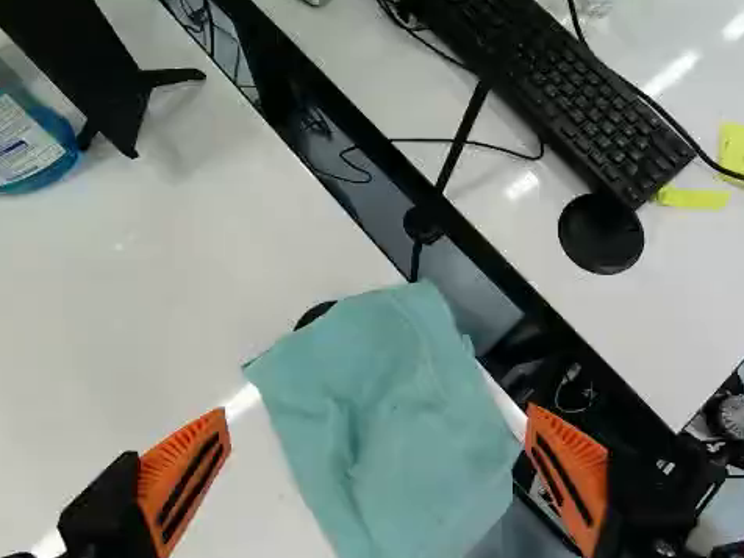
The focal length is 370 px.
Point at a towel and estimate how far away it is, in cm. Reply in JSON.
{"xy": [386, 429], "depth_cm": 31.9}
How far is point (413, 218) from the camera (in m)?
0.407
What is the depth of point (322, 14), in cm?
42.9
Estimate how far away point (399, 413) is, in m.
0.320
